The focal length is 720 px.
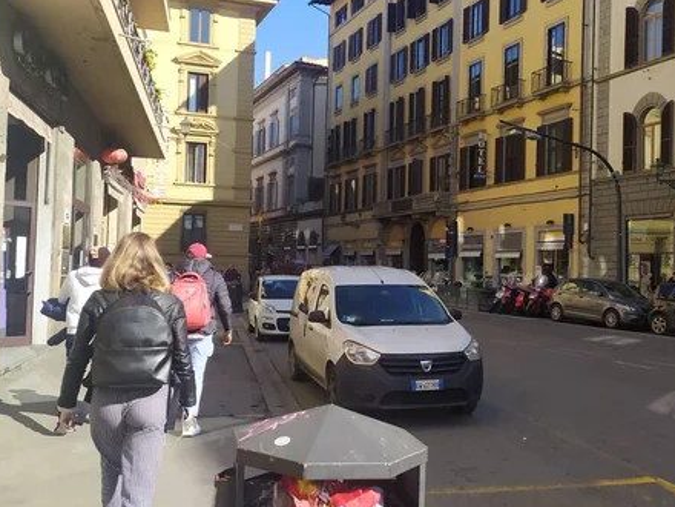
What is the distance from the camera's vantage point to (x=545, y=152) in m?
31.4

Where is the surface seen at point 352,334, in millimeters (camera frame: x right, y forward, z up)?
(156, 7655, -850)

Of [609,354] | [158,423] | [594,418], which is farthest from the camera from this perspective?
[609,354]

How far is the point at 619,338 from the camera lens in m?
17.4

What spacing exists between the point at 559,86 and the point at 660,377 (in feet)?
70.8

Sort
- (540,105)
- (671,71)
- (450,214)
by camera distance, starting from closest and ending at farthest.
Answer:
(671,71) → (540,105) → (450,214)

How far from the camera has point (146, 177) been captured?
31.5m

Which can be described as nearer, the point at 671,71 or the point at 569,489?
the point at 569,489

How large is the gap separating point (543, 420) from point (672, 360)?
6779 mm

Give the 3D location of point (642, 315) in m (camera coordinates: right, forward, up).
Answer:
(8.69, 20.30, -1.77)

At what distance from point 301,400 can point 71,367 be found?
5.33m

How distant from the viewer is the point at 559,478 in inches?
220

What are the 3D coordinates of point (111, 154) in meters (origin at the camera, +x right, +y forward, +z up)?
(-5.10, 16.66, 2.24)

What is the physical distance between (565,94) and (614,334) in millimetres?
14620

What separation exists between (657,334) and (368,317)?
14.0 metres

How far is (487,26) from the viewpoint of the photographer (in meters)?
36.0

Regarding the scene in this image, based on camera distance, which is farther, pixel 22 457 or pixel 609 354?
pixel 609 354

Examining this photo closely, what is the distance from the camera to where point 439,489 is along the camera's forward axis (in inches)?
210

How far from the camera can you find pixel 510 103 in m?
33.3

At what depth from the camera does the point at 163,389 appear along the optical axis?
362cm

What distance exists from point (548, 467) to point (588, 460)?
0.45 m

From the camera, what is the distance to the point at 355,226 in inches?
2010

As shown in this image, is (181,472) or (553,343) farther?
(553,343)
